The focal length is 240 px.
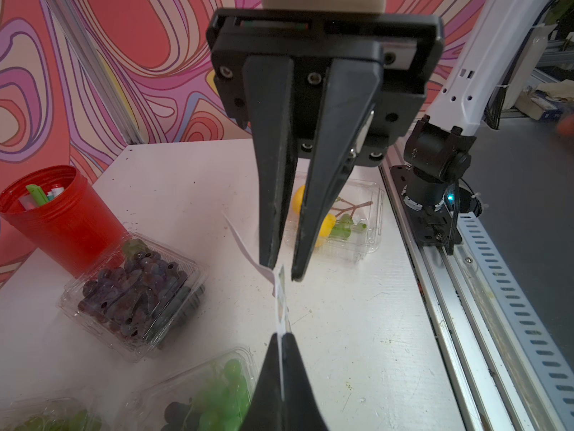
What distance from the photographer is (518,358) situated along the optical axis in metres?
0.30

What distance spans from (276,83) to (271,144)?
2.4 cm

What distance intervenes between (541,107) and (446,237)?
20.24 inches

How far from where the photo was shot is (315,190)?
0.10m

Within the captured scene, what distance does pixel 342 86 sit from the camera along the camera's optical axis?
0.09 meters

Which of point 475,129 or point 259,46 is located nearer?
point 259,46

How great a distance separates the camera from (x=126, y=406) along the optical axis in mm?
293

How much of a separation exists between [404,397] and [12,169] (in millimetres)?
757

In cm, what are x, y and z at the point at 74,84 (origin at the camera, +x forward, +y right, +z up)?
(58.4, -53.3, 30.8)

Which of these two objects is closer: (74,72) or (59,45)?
(59,45)

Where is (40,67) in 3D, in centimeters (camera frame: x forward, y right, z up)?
(51.0, -54.3, 30.4)

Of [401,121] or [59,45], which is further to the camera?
[59,45]

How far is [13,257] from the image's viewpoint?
1.510 ft

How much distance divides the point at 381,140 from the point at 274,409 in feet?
0.41

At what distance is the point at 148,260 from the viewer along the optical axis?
349 millimetres

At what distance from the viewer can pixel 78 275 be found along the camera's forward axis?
0.41m

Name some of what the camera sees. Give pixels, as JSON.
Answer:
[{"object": "sheet", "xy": [280, 299]}]

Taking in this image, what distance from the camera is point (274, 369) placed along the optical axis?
0.07m
